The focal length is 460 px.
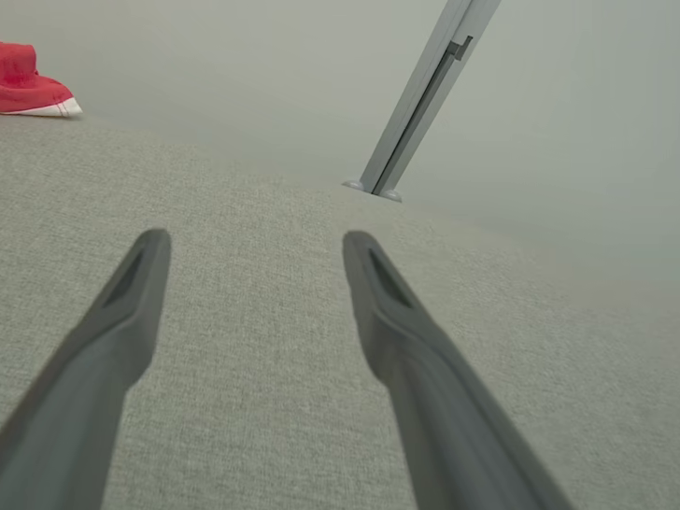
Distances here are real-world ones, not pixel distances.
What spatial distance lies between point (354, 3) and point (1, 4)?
1.663 feet

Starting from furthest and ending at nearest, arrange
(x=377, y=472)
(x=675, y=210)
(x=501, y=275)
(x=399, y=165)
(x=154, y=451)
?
(x=675, y=210)
(x=399, y=165)
(x=501, y=275)
(x=377, y=472)
(x=154, y=451)

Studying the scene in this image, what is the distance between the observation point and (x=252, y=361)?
0.763ft

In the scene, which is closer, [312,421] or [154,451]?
[154,451]

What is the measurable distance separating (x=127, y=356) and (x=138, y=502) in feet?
0.399

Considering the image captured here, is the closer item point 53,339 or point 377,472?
point 53,339

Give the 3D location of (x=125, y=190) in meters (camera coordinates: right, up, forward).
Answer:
(-0.151, 0.045, 0.302)

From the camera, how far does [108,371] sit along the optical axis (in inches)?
2.79

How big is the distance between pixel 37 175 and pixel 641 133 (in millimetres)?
840

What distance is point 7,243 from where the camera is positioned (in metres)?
0.224

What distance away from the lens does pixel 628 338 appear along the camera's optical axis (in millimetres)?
410

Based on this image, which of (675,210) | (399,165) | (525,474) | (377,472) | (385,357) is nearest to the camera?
(525,474)

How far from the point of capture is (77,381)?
0.065m

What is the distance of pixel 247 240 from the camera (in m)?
0.308

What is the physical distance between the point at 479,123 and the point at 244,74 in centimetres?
37.5

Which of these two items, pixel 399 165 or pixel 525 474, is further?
pixel 399 165

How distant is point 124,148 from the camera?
0.359 meters

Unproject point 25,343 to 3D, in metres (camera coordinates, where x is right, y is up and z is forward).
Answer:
(-0.140, -0.041, 0.189)

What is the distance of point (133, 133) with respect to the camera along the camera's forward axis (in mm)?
399

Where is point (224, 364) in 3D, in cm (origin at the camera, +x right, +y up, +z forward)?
(-5.7, -5.4, 22.4)

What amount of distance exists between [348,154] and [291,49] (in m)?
0.190

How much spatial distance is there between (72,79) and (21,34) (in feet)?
0.308

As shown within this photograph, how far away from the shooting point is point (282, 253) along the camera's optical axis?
314 mm
